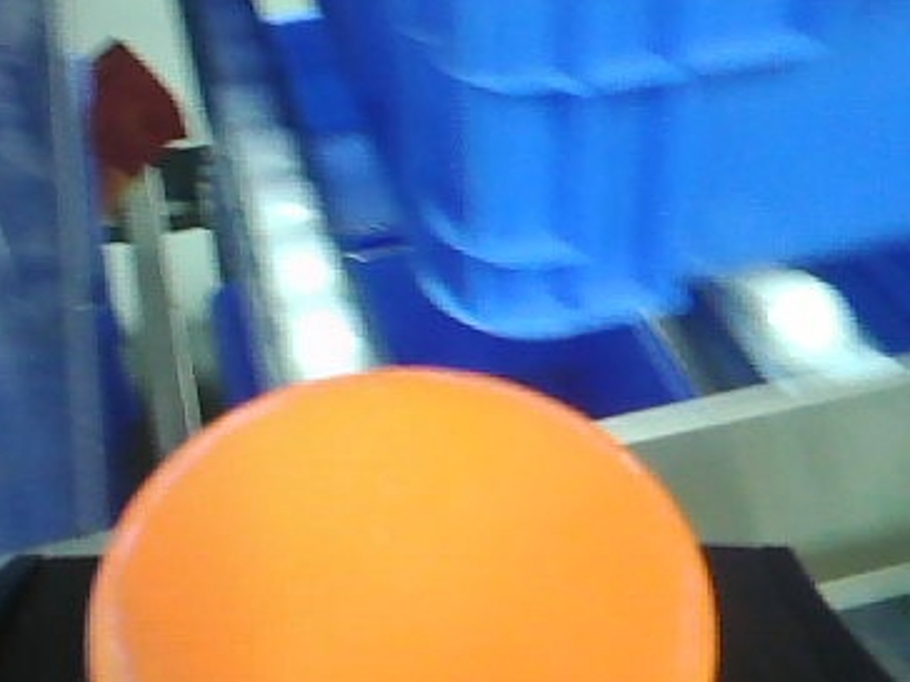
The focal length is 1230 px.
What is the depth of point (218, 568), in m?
0.088
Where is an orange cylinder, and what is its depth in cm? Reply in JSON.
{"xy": [401, 620], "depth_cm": 8.5}
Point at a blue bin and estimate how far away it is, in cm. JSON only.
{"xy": [691, 8], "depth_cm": 31.2}
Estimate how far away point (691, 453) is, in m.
0.315
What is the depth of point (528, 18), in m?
0.308
